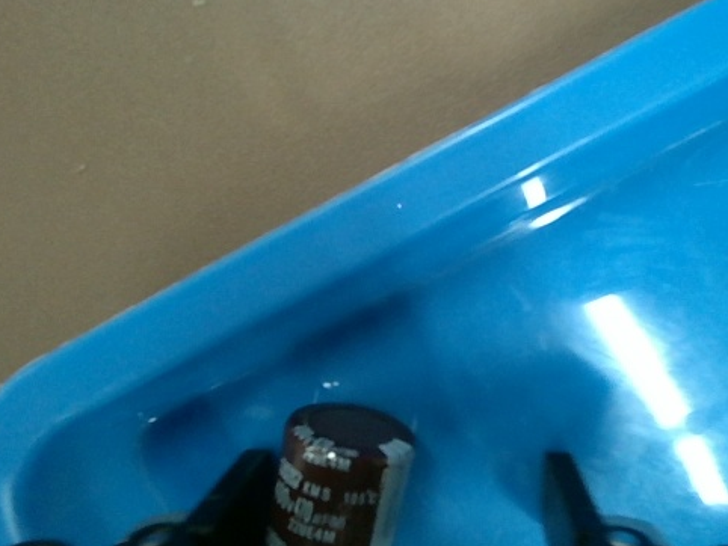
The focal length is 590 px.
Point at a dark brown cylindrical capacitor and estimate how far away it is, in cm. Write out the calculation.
Pixel: (346, 454)
Opposite edges: (273, 509), (393, 532)
Apparent size = √((393 - 273)² + (532 - 509)²) = 122 px
True size ≈ 2.6 cm
Distance from the camera = focal length × true size / apparent size = 590 × 2.6 / 122 = 12.6 cm
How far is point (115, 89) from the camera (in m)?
0.14
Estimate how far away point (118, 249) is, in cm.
14.6
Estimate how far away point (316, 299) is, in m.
0.12
